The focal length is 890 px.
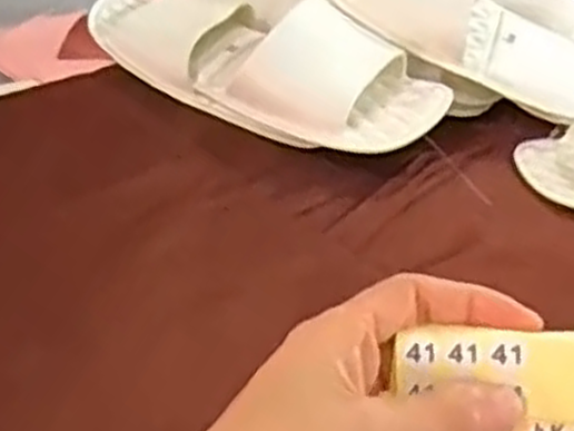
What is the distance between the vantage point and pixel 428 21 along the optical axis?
681mm

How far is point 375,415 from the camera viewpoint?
285 mm

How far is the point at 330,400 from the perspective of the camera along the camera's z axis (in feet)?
0.932

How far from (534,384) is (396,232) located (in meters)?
0.284

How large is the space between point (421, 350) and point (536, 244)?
1.003 feet

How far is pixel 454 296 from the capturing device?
12.78 inches

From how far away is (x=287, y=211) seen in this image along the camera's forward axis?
587 millimetres

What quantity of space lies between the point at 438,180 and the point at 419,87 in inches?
2.90

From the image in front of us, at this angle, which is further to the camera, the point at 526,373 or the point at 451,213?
the point at 451,213

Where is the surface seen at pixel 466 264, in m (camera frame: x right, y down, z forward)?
(0.110, 0.031, 0.571)

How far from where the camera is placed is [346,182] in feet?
2.059

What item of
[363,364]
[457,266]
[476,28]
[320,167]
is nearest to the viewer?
[363,364]

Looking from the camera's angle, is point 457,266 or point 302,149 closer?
point 457,266

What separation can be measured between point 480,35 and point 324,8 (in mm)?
128

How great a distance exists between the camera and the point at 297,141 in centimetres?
65.1

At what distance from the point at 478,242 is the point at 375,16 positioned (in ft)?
0.635

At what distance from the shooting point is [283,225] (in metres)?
0.572

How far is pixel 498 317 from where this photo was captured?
0.323 metres

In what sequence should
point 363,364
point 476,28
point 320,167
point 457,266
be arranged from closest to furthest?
point 363,364 < point 457,266 < point 320,167 < point 476,28

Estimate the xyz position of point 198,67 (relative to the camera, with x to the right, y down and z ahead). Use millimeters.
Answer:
(-67, -111, 673)

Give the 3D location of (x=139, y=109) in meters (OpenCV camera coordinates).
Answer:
(-0.109, -0.078, 0.657)

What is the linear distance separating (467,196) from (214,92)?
199mm

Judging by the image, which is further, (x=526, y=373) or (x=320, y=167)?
(x=320, y=167)
